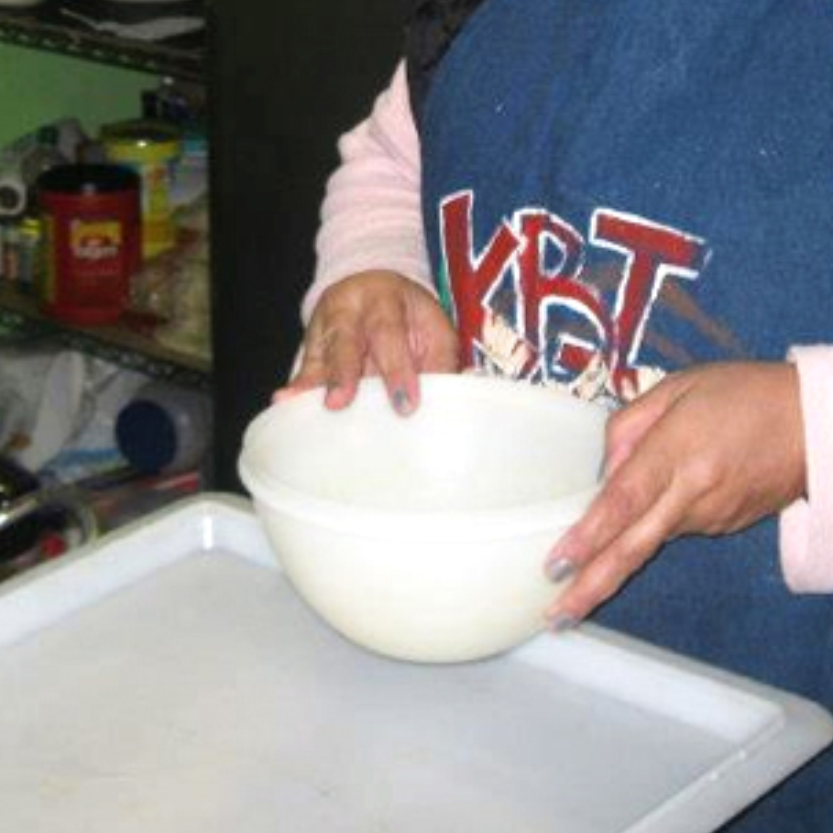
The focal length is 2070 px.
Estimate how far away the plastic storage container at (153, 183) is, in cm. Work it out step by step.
Opposite edges: (115, 125), (163, 253)
True span ≈ 23.5 cm
Span in pixels = √((163 − 115)² + (253 − 125)²) = 137 px
Depth = focal length × true span / span in pixels = 2070 × 23.5 / 137 = 355.1 cm
